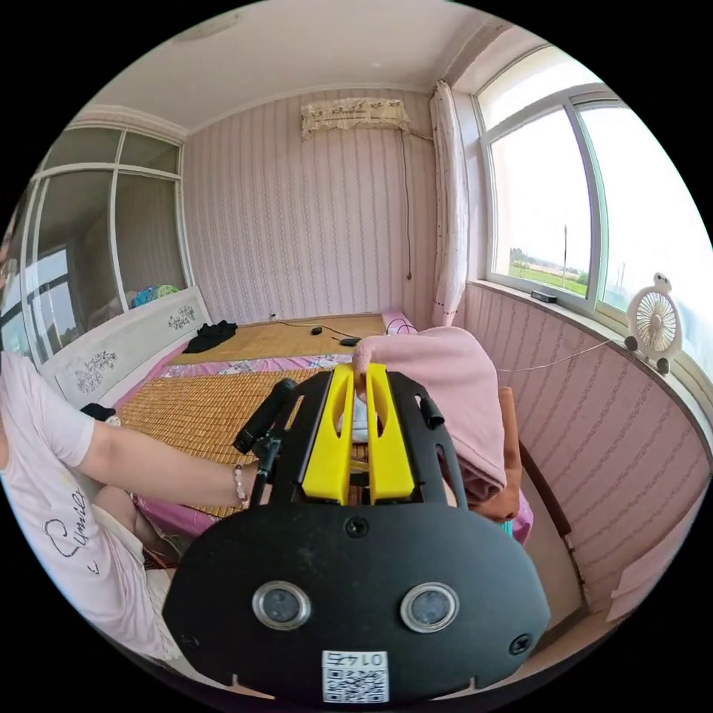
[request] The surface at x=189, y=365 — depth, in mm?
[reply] 1160mm
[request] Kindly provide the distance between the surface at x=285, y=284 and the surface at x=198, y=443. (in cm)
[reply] 149.9cm
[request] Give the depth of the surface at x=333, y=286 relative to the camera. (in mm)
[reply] 1723mm
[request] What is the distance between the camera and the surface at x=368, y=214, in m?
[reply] 1.412m
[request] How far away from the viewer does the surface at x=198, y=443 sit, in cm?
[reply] 58.9cm
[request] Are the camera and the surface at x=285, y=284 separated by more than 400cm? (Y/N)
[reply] N
